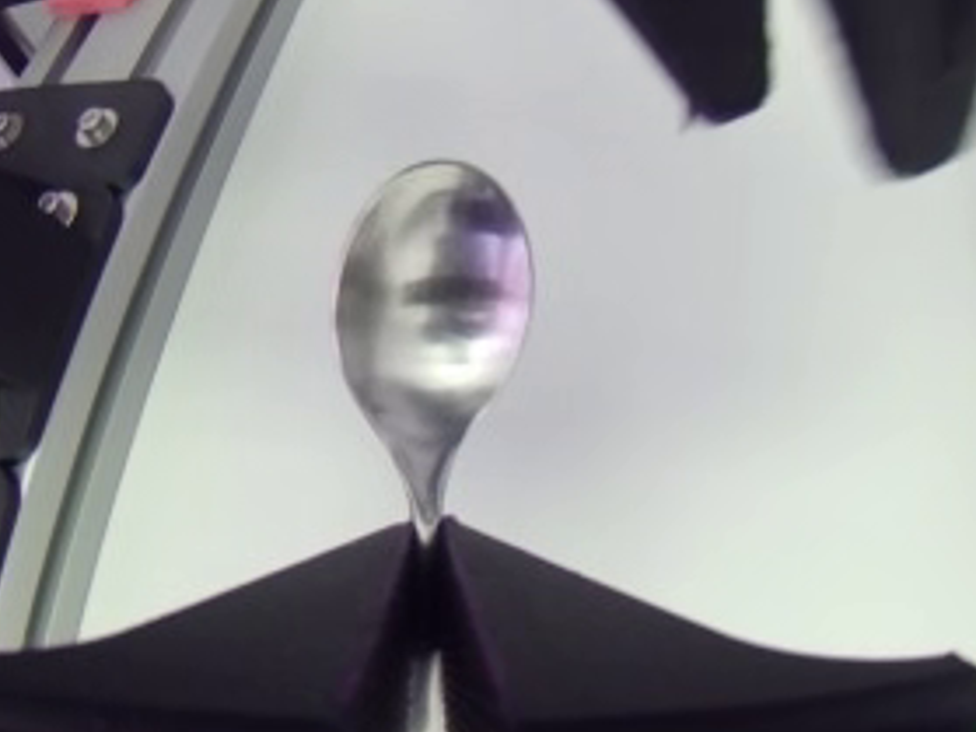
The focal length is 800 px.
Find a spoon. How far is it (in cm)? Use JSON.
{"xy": [435, 288], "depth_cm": 10.6}
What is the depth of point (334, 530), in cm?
20.0
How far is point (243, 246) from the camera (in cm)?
24.4
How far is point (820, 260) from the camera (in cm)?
20.8
